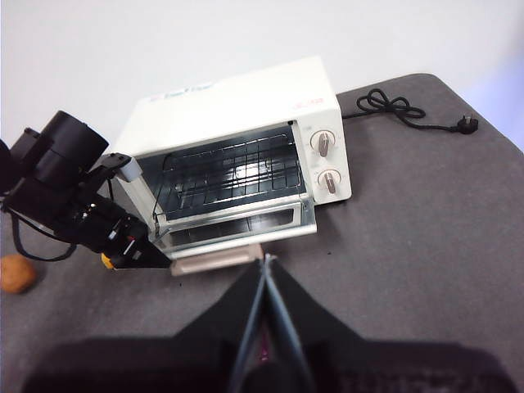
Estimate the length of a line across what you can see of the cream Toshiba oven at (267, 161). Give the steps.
Actual size ≈ 35.3 cm
Endpoints: (129, 195), (344, 143)
Apparent size = √((344 − 129)² + (195 − 143)²) = 221 px
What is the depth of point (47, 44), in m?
0.842
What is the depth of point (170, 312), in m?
0.562
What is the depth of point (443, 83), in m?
0.904
